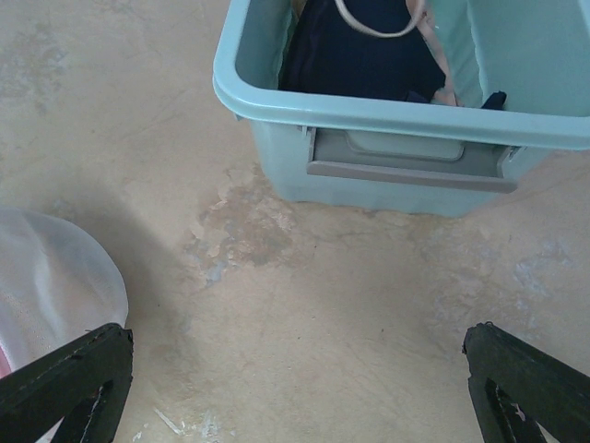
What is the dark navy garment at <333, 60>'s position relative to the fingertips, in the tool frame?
1.1 inches right, 2.3 inches up and 10.2 inches forward.

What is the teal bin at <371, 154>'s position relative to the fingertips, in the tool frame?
1.5 inches right, 0.7 inches up and 4.6 inches forward.

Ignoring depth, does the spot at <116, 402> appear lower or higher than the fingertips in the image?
Lower.

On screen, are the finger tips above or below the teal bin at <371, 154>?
Below.

